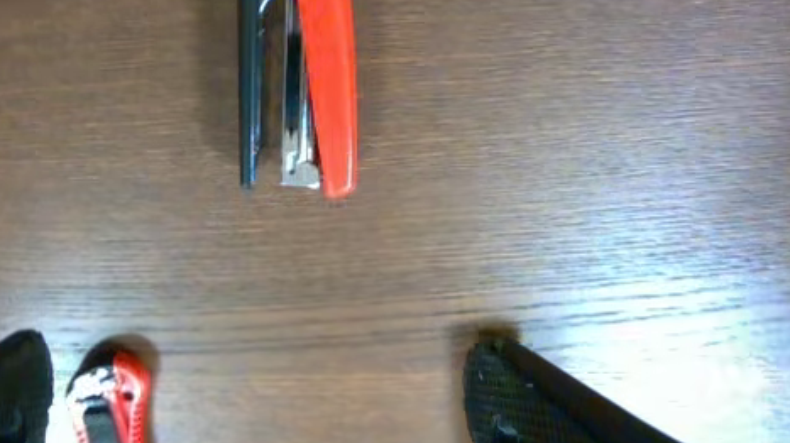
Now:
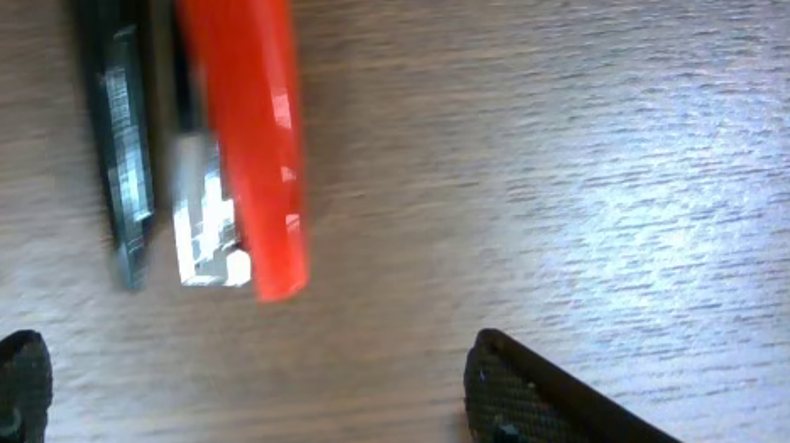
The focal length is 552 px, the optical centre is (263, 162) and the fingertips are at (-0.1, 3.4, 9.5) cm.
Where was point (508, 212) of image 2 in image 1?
[486, 161]
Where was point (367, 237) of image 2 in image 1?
[392, 175]
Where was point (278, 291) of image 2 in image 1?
[336, 189]
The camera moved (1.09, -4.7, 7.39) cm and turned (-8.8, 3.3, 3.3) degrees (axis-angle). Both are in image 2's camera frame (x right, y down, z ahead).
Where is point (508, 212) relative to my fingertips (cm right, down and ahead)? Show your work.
Match in image 1: (486, 161)
Lens distortion: small
Without the rotation = (486, 161) rotated by (8.8, -3.3, -3.3) degrees = (450, 65)
Shift in y = 65 - 212 = -147 px
Pixels from centre = 65 - 162 = -97 px
Depth = (focal length * move down - pixels from centre * move ahead) / shift = (552 * (-4.7) - (-97) * 7.39) / (-147) = (-2594.4 - (-716.83)) / (-147) = -1877.57 / (-147) = 12.8 cm
Right of the camera = (x - centre x) * depth / focal length = (508 - 263) * 12.8 / 552 = 5.7 cm
Down from the camera = (y - centre y) * depth / focal length = (212 - 162) * 12.8 / 552 = 1.2 cm
Offset = (right, down, depth) - fingertips = (5.7, 1.2, 12.8) - (-0.1, 3.4, 9.5) = (5.8, -2.2, 3.3) cm
Between the fingers? no
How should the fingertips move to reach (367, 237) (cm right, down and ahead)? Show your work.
Match in image 1: (392, 175)
Lens distortion: small
Without the rotation = (392, 175) rotated by (8.8, -3.3, -3.3) degrees = (358, 84)
Shift in y = 84 - 237 = -153 px
Pixels from centre = 84 - 162 = -78 px
Depth = (focal length * move down - pixels from centre * move ahead) / shift = (552 * (-4.7) - (-78) * 7.39) / (-153) = (-2594.4 - (-576.42)) / (-153) = -2017.98 / (-153) = 13.2 cm
Right of the camera = (x - centre x) * depth / focal length = (367 - 263) * 13.2 / 552 = 2.5 cm
Down from the camera = (y - centre y) * depth / focal length = (237 - 162) * 13.2 / 552 = 1.8 cm
Offset = (right, down, depth) - fingertips = (2.5, 1.8, 13.2) - (-0.1, 3.4, 9.5) = (2.6, -1.6, 3.7) cm
Between the fingers? no
